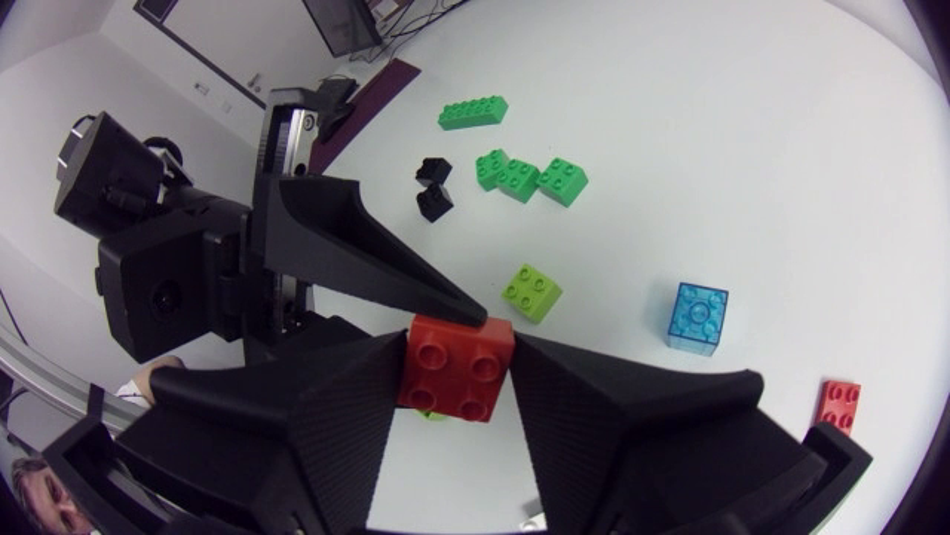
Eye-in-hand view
> Which one is farther, camera-wise: the blue brick seen at (698, 318) or the red brick seen at (457, 366)?
the blue brick
> Hey, how wide's the red brick seen at (457, 366)?
3.1 cm
